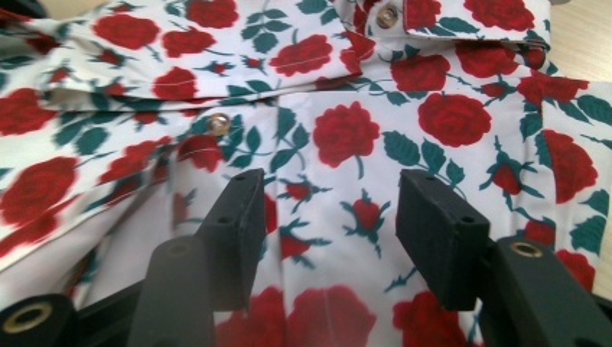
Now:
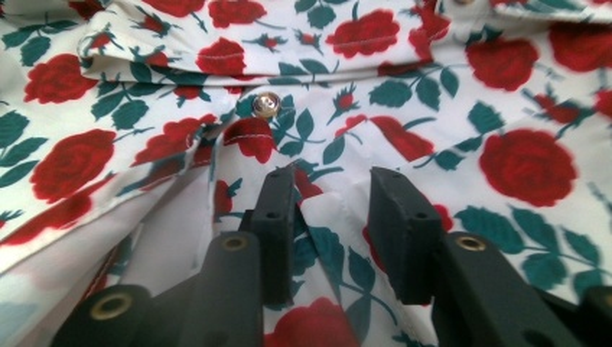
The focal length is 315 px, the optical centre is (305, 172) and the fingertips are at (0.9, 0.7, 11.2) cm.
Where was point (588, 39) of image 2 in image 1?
[486, 53]
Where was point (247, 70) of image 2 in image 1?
[199, 94]
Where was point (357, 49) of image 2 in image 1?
[296, 69]
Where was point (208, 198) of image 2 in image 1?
[165, 209]
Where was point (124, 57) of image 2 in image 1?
[83, 88]
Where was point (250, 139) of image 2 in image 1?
[201, 155]
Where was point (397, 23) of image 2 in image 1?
[330, 45]
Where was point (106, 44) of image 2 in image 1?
[64, 77]
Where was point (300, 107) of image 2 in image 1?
[249, 125]
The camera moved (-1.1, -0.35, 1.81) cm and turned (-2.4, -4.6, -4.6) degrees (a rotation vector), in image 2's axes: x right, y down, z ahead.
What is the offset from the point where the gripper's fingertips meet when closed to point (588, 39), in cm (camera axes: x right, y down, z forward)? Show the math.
Same point in image 1: (486, 53)
Lens distortion: small
Corrected for the turn = (486, 53) rotated by (2.4, 4.6, 4.6) degrees = (535, 48)
Disparity in x = 535 - 588 = -53 px
Pixels from centre = 535 - 305 = 230 px
Depth = (focal length * move right - pixels from centre * move ahead) / disparity = (315 * (-1.1) - 230 * 1.81) / (-53) = (-346.5 - 416.3) / (-53) = -762.8 / (-53) = 14.4 cm
Right of the camera = (x - centre x) * depth / focal length = (588 - 305) * 14.4 / 315 = 12.9 cm
Down from the camera = (y - centre y) * depth / focal length = (39 - 172) * 14.4 / 315 = -6.1 cm
From the fingertips = (right, down, depth) - fingertips = (12.9, -6.1, 14.4) - (0.9, 0.7, 11.2) = (12.0, -6.8, 3.2) cm
Between the fingers? no
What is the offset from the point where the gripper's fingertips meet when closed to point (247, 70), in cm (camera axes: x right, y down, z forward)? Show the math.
Same point in image 1: (199, 94)
Lens distortion: small
Corrected for the turn = (199, 94) rotated by (2.4, 4.6, 4.6) degrees = (232, 75)
Disparity in x = 232 - 247 = -15 px
Pixels from centre = 232 - 305 = -73 px
Depth = (focal length * move right - pixels from centre * move ahead) / disparity = (315 * (-1.1) - (-73) * 1.81) / (-15) = (-346.5 - (-132.13)) / (-15) = -214.37 / (-15) = 14.3 cm
Right of the camera = (x - centre x) * depth / focal length = (247 - 305) * 14.3 / 315 = -2.6 cm
Down from the camera = (y - centre y) * depth / focal length = (70 - 172) * 14.3 / 315 = -4.6 cm
From the fingertips = (right, down, depth) - fingertips = (-2.6, -4.6, 14.3) - (0.9, 0.7, 11.2) = (-3.5, -5.3, 3.1) cm
Between the fingers? no
